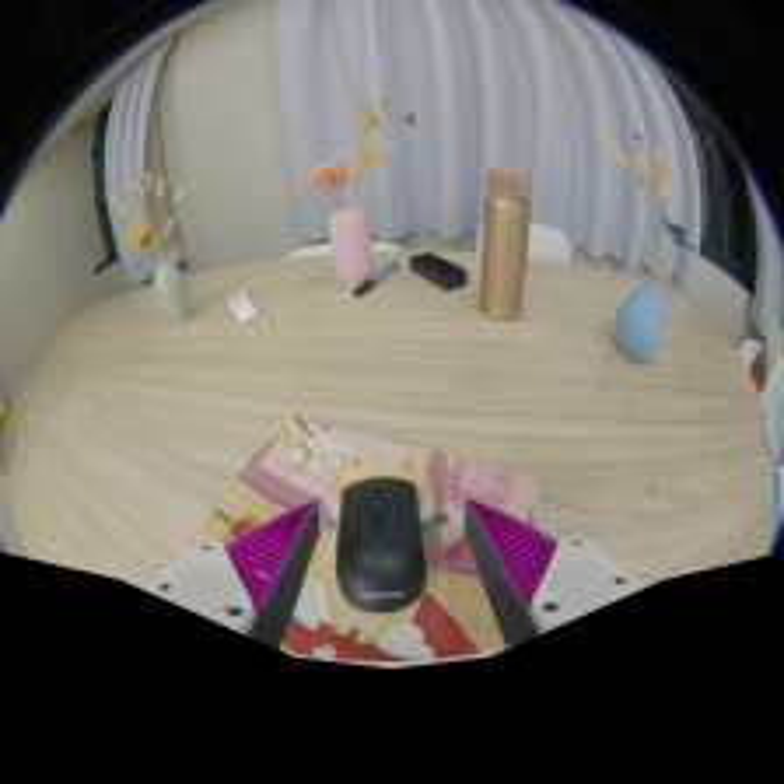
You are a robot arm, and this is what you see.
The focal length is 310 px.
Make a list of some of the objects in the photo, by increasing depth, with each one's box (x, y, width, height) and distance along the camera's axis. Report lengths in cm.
small white object: [147, 542, 109, 92], 6.9 cm
small white object: [532, 536, 108, 98], 7.0 cm
black computer mouse: [336, 476, 91, 136], 17.5 cm
pink floral mouse pad: [203, 416, 336, 249], 26.3 cm
blue vase: [616, 276, 49, 88], 29.4 cm
brown tumbler bottle: [480, 168, 52, 154], 29.8 cm
orange flower: [308, 161, 42, 31], 36.7 cm
pink vase: [329, 206, 45, 84], 44.4 cm
light green vase: [154, 262, 38, 60], 44.5 cm
black case: [410, 252, 59, 38], 49.5 cm
small white object: [228, 290, 31, 32], 51.0 cm
white chair: [476, 224, 94, 38], 88.3 cm

